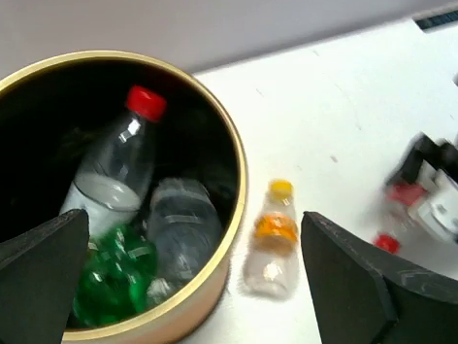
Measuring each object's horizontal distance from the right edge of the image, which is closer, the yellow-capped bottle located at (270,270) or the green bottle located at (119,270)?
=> the yellow-capped bottle
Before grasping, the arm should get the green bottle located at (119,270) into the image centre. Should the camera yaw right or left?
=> left
